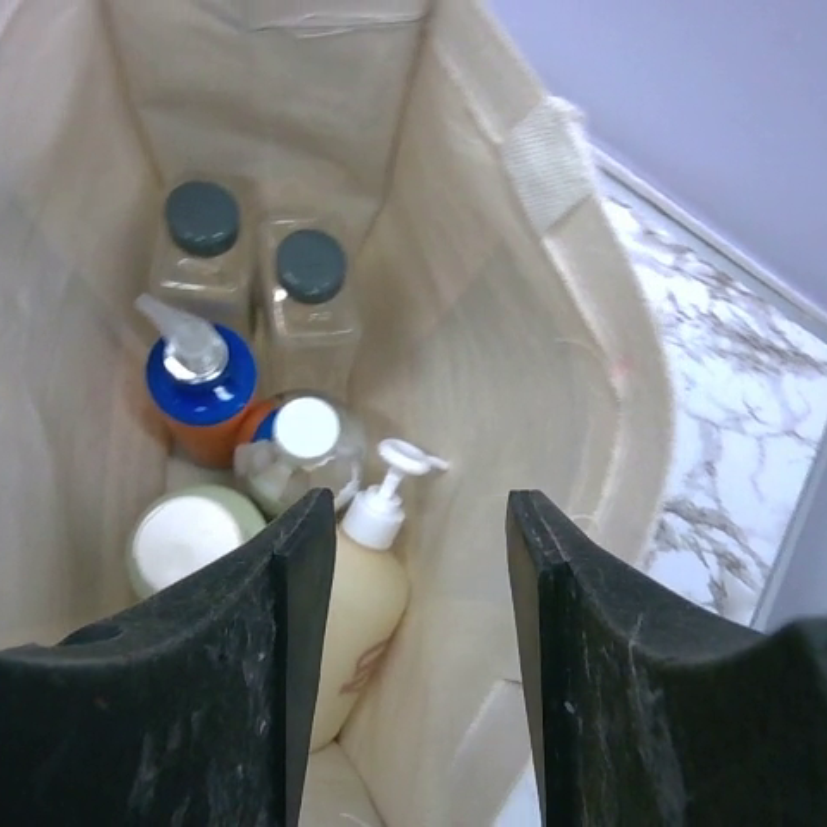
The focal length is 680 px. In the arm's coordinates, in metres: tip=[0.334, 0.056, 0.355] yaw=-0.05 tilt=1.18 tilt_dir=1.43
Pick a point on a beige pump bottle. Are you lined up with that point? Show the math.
Beige pump bottle: pixel (371, 578)
Where the gripper would land if lowered vertically: (322, 583)
Gap right in the picture ≈ 0.020 m
Gap up in the picture ≈ -0.003 m
Picture right, in the arm's axes = (cos(yaw), sin(yaw)) = (cos(-0.05), sin(-0.05)) = (0.999, -0.050)
Picture up, in the arm's axes = (-sin(yaw), cos(yaw)) = (0.050, 0.999)
Move = gap right · picture right + gap up · picture up = 0.020 · (0.999, -0.050) + (-0.003) · (0.050, 0.999) = (0.020, -0.004) m
Goal = tip + move = (0.334, 0.056) + (0.020, -0.004) = (0.354, 0.052) m
Distance to move = √(0.020² + (-0.004)²) = 0.02040 m
Lined up (within 0.02 m)? 0.02040 ≥ 0.02, so no
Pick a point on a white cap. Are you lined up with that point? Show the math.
White cap: pixel (374, 517)
Where the gripper would land if lowered vertically: (322, 583)
Gap right in the picture ≈ 0.020 m
Gap up in the picture ≈ 0.029 m
Picture right, in the arm's axes = (cos(yaw), sin(yaw)) = (cos(-0.05), sin(-0.05)) = (0.999, -0.050)
Picture up, in the arm's axes = (-sin(yaw), cos(yaw)) = (0.050, 0.999)
Move = gap right · picture right + gap up · picture up = 0.020 · (0.999, -0.050) + 0.029 · (0.050, 0.999) = (0.021, 0.028) m
Goal = tip + move = (0.334, 0.056) + (0.021, 0.028) = (0.355, 0.084) m
Distance to move = √(0.021² + 0.028²) = 0.035 m
Lined up (within 0.02 m)? 0.035 ≥ 0.02, so no
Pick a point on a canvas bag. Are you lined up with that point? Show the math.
Canvas bag: pixel (54, 112)
Where the gripper would land if lowered vertically: (322, 583)
Gap right in the picture ≈ -0.126 m
Gap up in the picture ≈ 0.167 m
Picture right, in the arm's axes = (cos(yaw), sin(yaw)) = (cos(-0.05), sin(-0.05)) = (0.999, -0.050)
Picture up, in the arm's axes = (-sin(yaw), cos(yaw)) = (0.050, 0.999)
Move = gap right · picture right + gap up · picture up = -0.126 · (0.999, -0.050) + 0.167 · (0.050, 0.999) = (-0.118, 0.173) m
Goal = tip + move = (0.334, 0.056) + (-0.118, 0.173) = (0.216, 0.229) m
Distance to move = √((-0.118)² + 0.173²) = 0.209 m
Lined up (within 0.02 m)? 0.209 ≥ 0.02, so no
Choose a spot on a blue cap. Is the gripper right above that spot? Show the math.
Blue cap: pixel (202, 211)
Where the gripper would land if lowered vertically: (322, 583)
Gap right in the picture ≈ -0.076 m
Gap up in the picture ≈ 0.164 m
Picture right, in the arm's axes = (cos(yaw), sin(yaw)) = (cos(-0.05), sin(-0.05)) = (0.999, -0.050)
Picture up, in the arm's axes = (-sin(yaw), cos(yaw)) = (0.050, 0.999)
Move = gap right · picture right + gap up · picture up = -0.076 · (0.999, -0.050) + 0.164 · (0.050, 0.999) = (-0.068, 0.168) m
Goal = tip + move = (0.334, 0.056) + (-0.068, 0.168) = (0.266, 0.224) m
Distance to move = √((-0.068)² + 0.168²) = 0.181 m
Lined up (within 0.02 m)? 0.181 ≥ 0.02, so no
